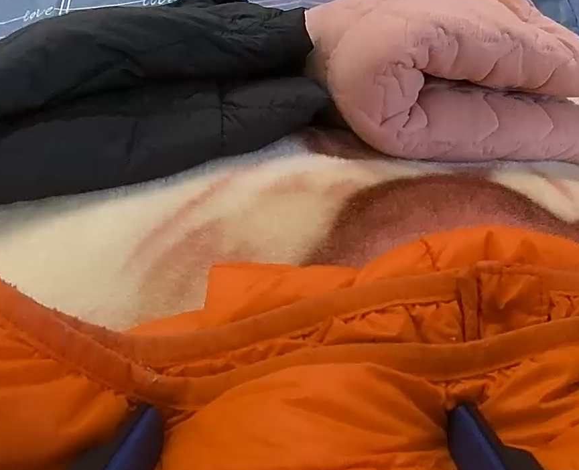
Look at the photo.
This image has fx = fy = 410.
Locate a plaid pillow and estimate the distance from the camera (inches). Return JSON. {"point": null, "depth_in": null}
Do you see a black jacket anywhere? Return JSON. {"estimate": true}
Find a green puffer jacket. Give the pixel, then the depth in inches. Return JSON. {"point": null, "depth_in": null}
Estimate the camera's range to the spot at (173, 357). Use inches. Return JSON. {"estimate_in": 4.3}
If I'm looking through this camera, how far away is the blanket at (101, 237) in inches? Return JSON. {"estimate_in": 6.7}
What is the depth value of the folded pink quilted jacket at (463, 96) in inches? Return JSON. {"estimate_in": 9.3}
